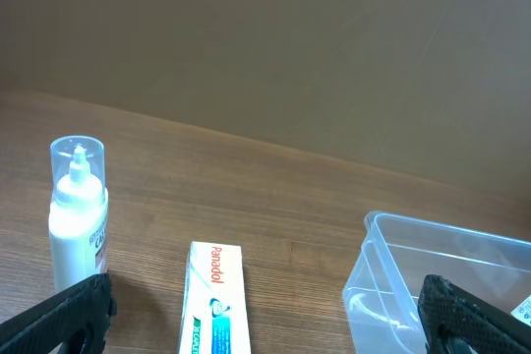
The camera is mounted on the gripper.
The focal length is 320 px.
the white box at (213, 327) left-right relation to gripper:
left
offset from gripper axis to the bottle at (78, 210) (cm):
11.8 left and 3.4 down
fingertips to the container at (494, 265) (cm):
33.5
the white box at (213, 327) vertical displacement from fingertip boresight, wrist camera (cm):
13.2 down
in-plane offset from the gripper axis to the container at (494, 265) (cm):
23.4 right and 15.3 down
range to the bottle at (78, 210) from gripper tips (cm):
15.7
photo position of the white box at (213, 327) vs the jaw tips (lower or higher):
lower
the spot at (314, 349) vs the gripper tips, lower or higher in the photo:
lower
